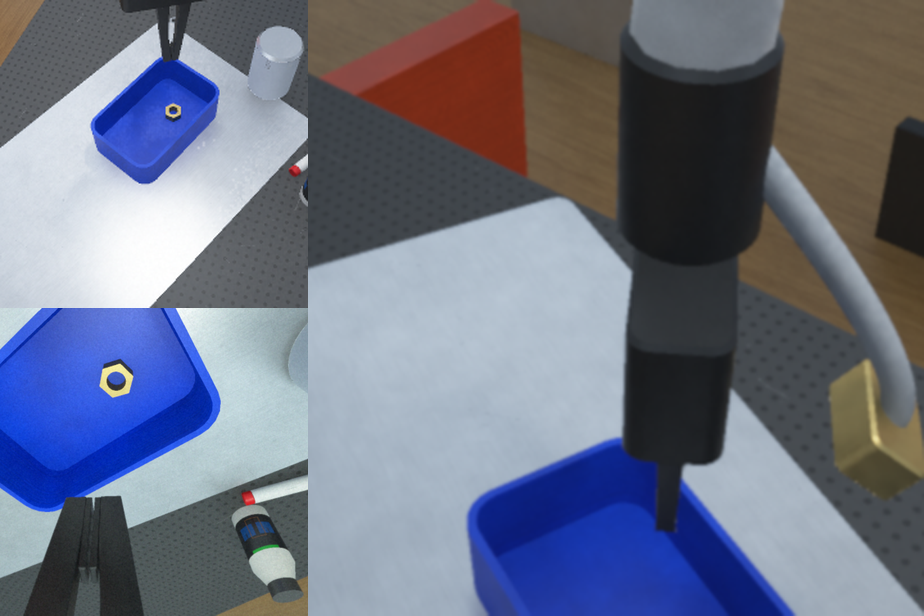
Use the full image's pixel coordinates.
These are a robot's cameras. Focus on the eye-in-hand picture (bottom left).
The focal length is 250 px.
What's the straight distance from the bottle at (267, 552) over to the nut at (115, 387)?
Looks like 9.6 inches.

Estimate depth: the surface at (30, 361).
That's 7.9 inches.

I want to know how far the marker at (289, 487) is from the surface at (290, 508).
Around 2.5 inches.

